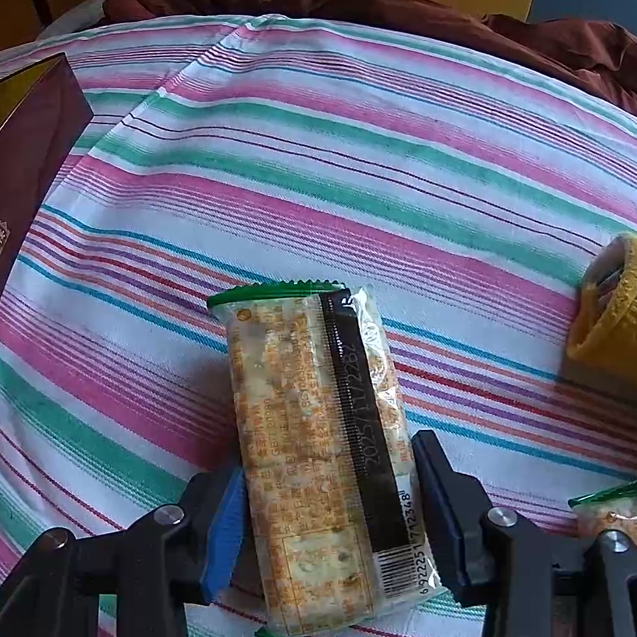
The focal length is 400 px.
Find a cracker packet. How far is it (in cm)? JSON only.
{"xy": [317, 452], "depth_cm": 10.0}
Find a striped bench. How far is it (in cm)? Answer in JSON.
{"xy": [408, 140], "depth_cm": 18.7}
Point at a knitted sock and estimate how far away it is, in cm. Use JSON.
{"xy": [636, 322], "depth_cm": 11.5}
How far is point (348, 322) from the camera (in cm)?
11.6
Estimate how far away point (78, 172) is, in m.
0.177
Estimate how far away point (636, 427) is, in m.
0.127
